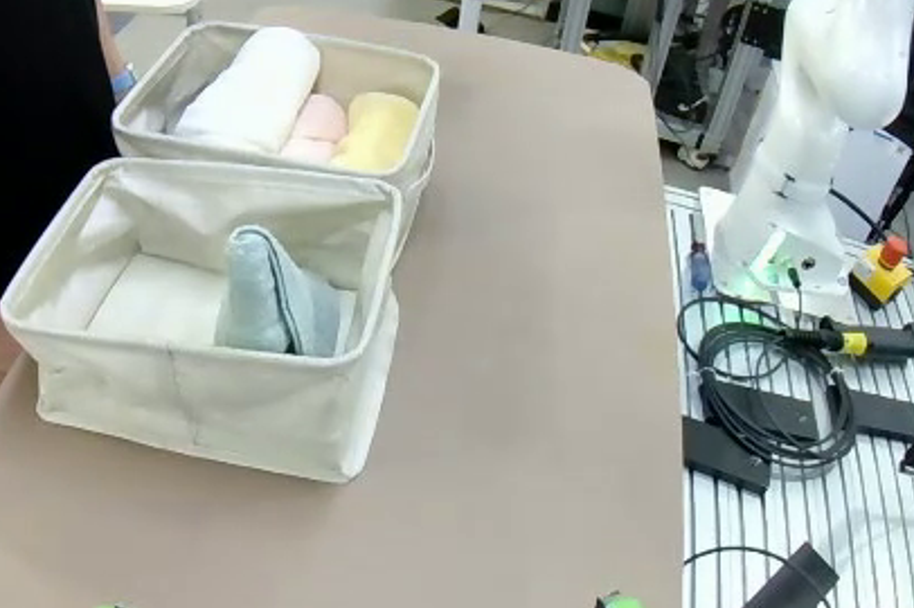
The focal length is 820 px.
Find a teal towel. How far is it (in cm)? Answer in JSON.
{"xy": [282, 309], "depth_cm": 54.4}
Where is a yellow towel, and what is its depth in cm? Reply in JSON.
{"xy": [381, 118], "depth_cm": 79.4}
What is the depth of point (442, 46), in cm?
109.1
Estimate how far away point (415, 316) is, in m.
0.754
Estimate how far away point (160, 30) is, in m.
2.956
